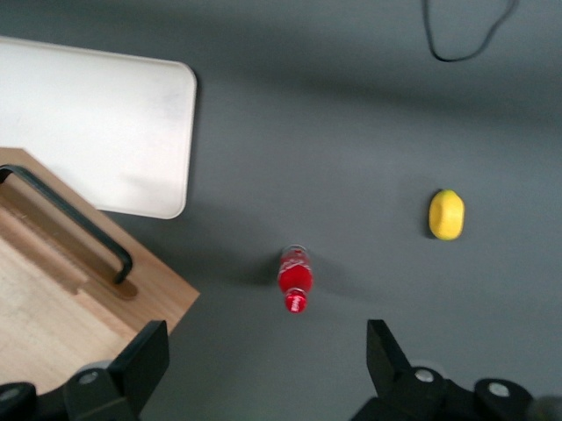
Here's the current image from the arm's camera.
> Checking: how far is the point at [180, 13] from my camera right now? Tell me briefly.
The estimated depth of the point at [180, 13] from the camera is 55.4 cm.
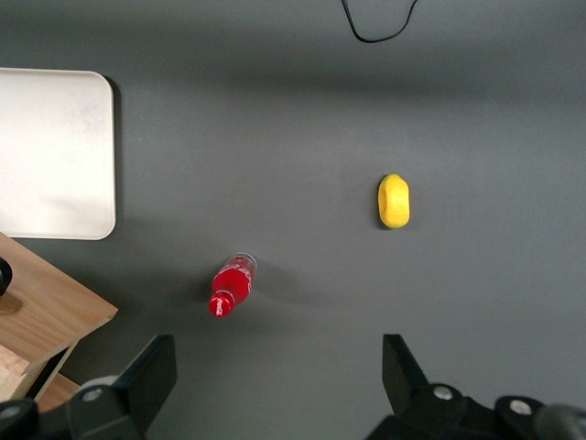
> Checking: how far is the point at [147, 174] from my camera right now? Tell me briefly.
The estimated depth of the point at [147, 174] from the camera is 58.0 cm.
